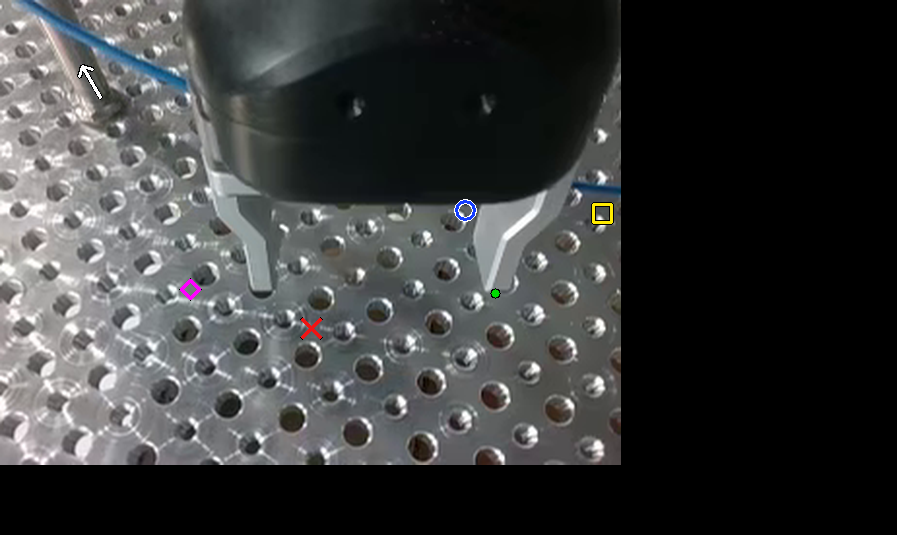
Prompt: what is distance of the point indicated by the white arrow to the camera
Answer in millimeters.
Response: 210 millimetres

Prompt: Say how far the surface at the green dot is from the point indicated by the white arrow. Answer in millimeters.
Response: 162 millimetres

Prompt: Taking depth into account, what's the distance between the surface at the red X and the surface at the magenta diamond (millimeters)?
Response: 43 millimetres

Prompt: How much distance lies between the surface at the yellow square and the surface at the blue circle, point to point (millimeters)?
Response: 51 millimetres

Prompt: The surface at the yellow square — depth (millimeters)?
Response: 212 millimetres

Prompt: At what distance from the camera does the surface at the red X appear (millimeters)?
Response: 193 millimetres

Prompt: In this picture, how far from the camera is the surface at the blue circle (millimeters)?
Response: 212 millimetres

